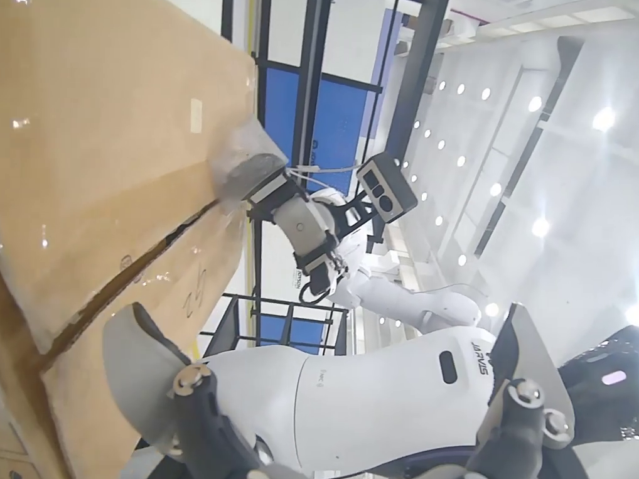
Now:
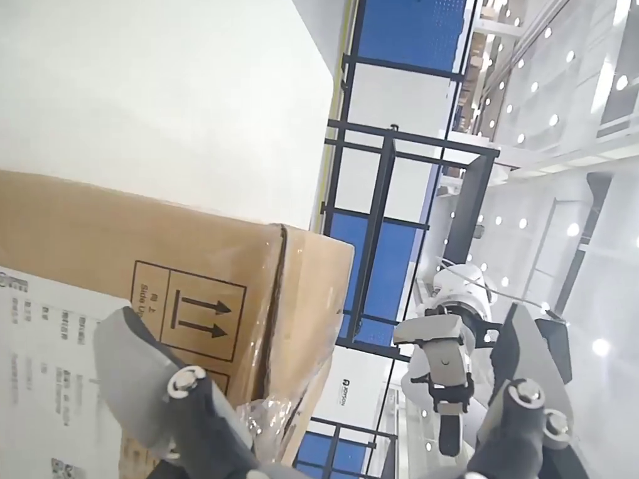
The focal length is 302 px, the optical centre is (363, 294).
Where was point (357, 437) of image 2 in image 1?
[313, 315]
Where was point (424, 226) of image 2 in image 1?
[376, 88]
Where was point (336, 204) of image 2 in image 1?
[269, 56]
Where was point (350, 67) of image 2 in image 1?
out of view
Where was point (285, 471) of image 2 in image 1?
on the gripper
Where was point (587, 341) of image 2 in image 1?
[528, 220]
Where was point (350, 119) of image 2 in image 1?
out of view
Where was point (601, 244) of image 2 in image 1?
[558, 122]
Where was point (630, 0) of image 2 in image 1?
out of view
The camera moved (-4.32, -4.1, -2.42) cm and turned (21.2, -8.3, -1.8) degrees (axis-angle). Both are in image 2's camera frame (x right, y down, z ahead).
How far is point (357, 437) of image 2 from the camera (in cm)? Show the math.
Same point in image 1: (313, 315)
Lens distortion: small
Without the rotation = (313, 315) rotated by (-21.2, 8.3, 1.8) degrees = (352, 434)
Disparity in x = 352 - 357 = -5 px, too small to triangulate
Estimated depth ≈ 389.5 cm
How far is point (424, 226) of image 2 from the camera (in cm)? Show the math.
Same point in image 1: (376, 88)
Lens distortion: small
Without the rotation = (376, 88) rotated by (-21.2, 8.3, 1.8) degrees = (419, 223)
Disparity in x = 419 - 424 = -5 px, too small to triangulate
Estimated depth ≈ 308.0 cm
